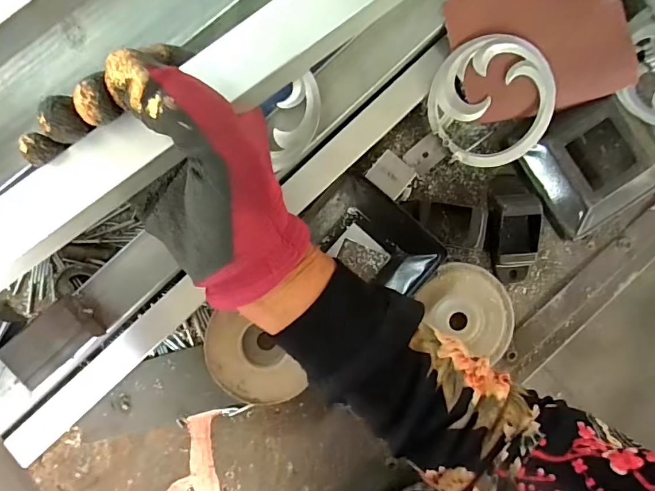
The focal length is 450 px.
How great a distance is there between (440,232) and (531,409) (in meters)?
0.170

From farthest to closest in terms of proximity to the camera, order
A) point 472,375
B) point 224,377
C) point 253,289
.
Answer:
point 224,377 > point 472,375 > point 253,289

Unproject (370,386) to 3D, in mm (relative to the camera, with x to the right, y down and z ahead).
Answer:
(24, 78, 247)

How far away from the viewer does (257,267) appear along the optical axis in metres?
0.213

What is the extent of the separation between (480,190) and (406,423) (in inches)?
8.83

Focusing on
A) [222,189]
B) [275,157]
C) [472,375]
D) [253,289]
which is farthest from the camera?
[275,157]

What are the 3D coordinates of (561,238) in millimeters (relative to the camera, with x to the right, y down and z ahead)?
(205, -6, 393)

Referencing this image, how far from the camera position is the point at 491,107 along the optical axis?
0.366m

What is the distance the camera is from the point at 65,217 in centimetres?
19.5

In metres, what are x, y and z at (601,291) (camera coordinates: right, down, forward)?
(0.241, 0.040, 0.395)

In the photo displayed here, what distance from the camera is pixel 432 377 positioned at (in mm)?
250

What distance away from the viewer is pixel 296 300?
0.234 metres

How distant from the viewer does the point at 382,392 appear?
247mm

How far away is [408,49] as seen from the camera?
34.4cm

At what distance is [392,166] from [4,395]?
352mm

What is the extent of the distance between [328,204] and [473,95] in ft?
0.482

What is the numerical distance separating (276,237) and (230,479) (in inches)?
11.15

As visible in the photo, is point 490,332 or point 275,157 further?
point 490,332

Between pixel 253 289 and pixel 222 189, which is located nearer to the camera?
pixel 222 189

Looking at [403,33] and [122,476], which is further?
[122,476]

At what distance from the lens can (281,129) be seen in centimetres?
33.9

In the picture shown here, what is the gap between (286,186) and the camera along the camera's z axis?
14.20 inches

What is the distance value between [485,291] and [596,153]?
163mm
